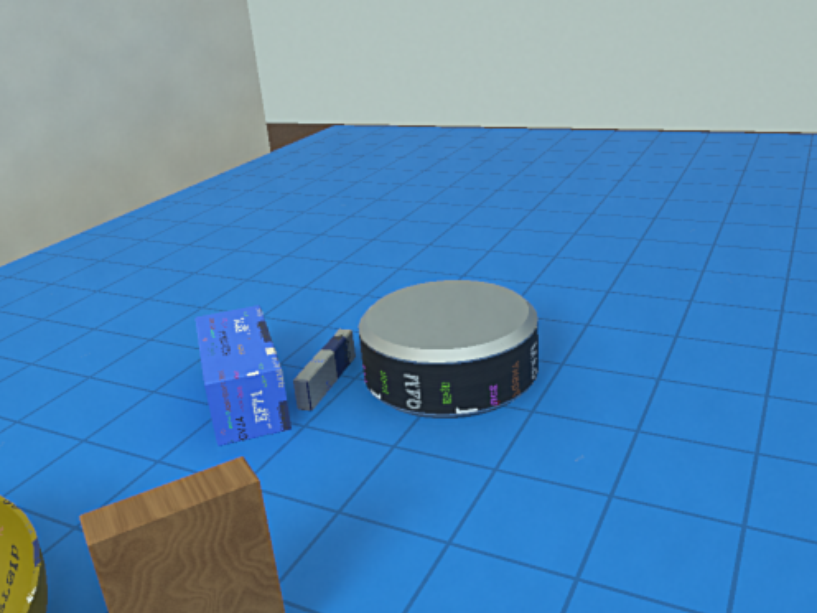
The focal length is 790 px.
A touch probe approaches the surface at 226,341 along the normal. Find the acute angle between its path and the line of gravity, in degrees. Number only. 0
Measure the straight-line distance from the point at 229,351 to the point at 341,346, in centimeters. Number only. 6.0
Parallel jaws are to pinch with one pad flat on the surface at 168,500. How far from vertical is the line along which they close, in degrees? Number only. 1
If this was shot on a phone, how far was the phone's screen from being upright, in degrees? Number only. 24
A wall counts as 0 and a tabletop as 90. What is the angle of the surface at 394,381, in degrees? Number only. 0
